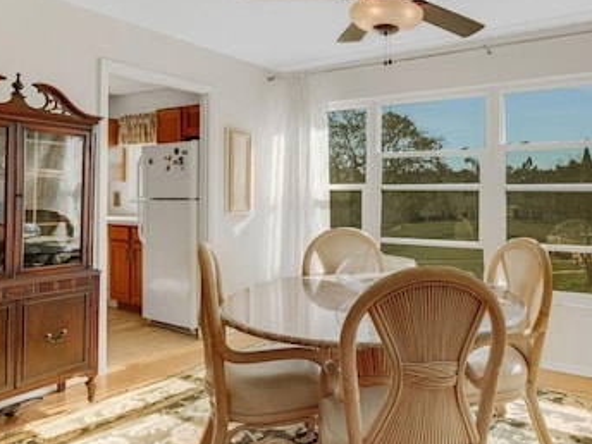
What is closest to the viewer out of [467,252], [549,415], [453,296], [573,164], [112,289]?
[453,296]

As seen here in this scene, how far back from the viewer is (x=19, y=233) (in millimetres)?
3008

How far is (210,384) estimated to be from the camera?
2131 mm

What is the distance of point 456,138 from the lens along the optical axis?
153 inches

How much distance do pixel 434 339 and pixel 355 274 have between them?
64.7 inches

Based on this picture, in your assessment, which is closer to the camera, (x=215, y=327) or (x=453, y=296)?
(x=453, y=296)

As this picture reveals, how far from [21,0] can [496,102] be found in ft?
10.7

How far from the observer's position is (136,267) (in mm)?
5536

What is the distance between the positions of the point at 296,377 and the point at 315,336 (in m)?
0.48

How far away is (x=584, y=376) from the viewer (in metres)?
3.17

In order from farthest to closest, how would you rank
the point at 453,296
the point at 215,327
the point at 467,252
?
1. the point at 467,252
2. the point at 215,327
3. the point at 453,296

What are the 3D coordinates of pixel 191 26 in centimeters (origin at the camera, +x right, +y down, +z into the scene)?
(-75, -148, 379)

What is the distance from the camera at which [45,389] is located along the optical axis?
3.51 m

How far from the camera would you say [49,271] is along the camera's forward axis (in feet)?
10.2

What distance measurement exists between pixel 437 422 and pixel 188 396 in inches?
84.7

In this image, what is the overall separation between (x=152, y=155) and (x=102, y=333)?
1.90 metres

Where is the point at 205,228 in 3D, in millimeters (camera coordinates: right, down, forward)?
(-747, 39, 4519)

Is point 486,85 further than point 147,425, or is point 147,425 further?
point 486,85

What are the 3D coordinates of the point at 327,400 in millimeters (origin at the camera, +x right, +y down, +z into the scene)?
(136, 666, 1889)

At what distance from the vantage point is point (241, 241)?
4.77 m

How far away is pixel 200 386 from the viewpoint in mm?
3463

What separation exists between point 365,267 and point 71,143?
1960mm

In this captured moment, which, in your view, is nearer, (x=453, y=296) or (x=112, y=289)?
(x=453, y=296)
